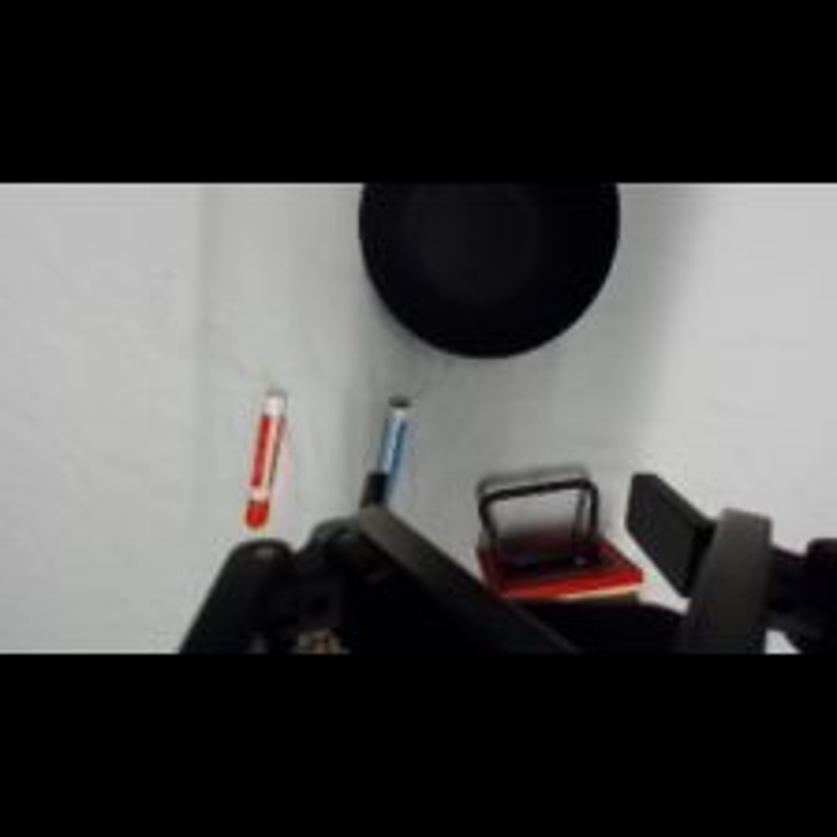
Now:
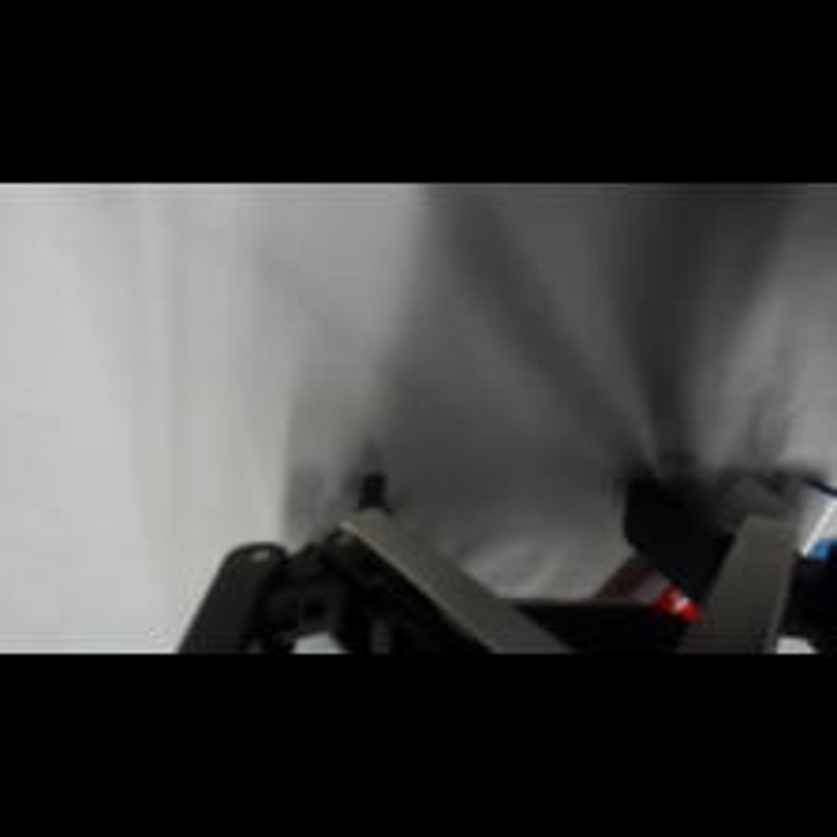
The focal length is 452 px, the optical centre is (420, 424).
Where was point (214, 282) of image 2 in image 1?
[210, 350]
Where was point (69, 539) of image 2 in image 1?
[155, 453]
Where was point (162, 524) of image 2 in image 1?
[193, 444]
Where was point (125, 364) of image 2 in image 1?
[178, 382]
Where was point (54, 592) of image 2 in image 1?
[148, 477]
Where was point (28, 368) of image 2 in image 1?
[140, 385]
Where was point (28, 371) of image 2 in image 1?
[140, 387]
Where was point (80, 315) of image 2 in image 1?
[160, 365]
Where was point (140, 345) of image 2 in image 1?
[183, 375]
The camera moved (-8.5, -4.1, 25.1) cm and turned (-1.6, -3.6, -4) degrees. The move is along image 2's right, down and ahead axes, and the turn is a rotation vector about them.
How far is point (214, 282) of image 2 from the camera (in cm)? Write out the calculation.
Same point in image 1: (210, 350)
Lens distortion: small
Corrected for the turn = (210, 350) rotated by (1.6, 3.6, 4) degrees = (248, 326)
Parallax in y = 326 - 282 = 44 px
Pixels from centre = 326 - 424 = -98 px
Depth = (focal length * move down - pixels from centre * move ahead) / parallax = (452 * (-4.1) - (-98) * 25.1) / 44 = (-1853.2 - (-2459.8)) / 44 = 606.6 / 44 = 13.8 cm
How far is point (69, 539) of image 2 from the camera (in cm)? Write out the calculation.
Same point in image 1: (155, 453)
Lens distortion: small
Corrected for the turn = (155, 453) rotated by (1.6, 3.6, 4) degrees = (191, 423)
Parallax in x = 191 - 69 = 122 px
Pixels from centre = 191 - 420 = -229 px
Depth = (focal length * move right - pixels from centre * move ahead) / parallax = (452 * (-8.5) - (-229) * 25.1) / 122 = (-3842 - (-5747.9)) / 122 = 1905.9 / 122 = 15.6 cm
